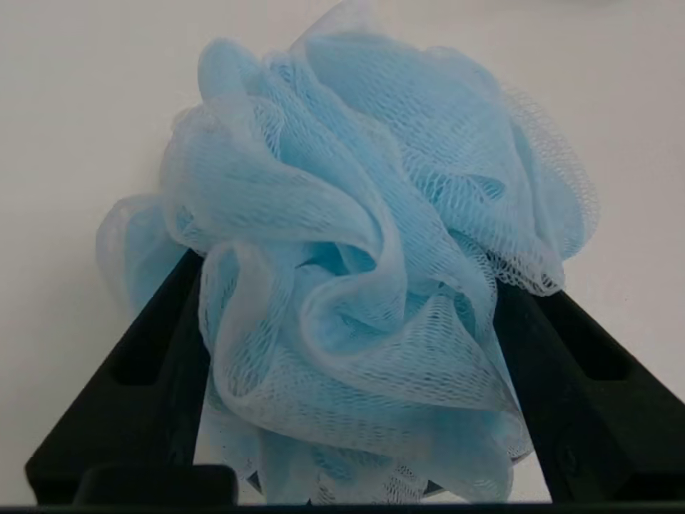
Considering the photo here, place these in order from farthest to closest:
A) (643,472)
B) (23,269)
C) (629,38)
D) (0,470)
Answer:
(629,38) → (23,269) → (0,470) → (643,472)

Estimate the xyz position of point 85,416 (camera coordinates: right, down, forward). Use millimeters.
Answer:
(-39, 24, 67)

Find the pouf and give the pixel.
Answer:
(355, 249)

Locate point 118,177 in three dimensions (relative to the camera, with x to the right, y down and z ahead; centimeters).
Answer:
(-11.8, -4.2, 23.4)

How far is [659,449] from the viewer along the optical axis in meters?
0.068

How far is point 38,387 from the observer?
0.202m

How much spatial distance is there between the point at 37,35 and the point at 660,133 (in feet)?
1.138

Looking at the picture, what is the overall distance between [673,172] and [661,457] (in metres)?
0.198

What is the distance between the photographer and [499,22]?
25.0 centimetres

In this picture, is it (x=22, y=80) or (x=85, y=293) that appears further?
(x=22, y=80)

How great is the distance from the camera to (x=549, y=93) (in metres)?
0.235

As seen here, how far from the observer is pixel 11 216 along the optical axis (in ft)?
0.754

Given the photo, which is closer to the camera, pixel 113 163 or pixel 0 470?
pixel 0 470

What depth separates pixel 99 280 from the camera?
21.6 centimetres

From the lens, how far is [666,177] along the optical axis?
21.8 cm

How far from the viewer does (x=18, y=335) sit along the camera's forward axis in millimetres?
210

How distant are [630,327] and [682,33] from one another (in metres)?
0.156

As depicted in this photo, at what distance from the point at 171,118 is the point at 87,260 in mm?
88
